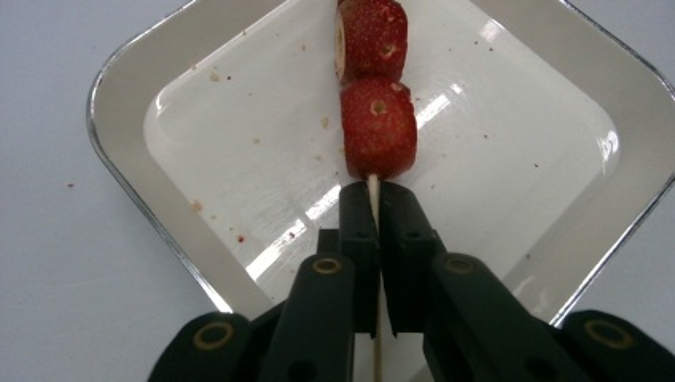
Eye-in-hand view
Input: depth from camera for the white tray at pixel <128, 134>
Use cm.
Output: 11.5
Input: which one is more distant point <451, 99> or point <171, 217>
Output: point <451, 99>
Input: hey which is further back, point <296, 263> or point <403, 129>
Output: point <296, 263>
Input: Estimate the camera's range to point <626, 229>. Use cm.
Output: 9.9
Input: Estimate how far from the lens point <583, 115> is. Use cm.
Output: 12.7
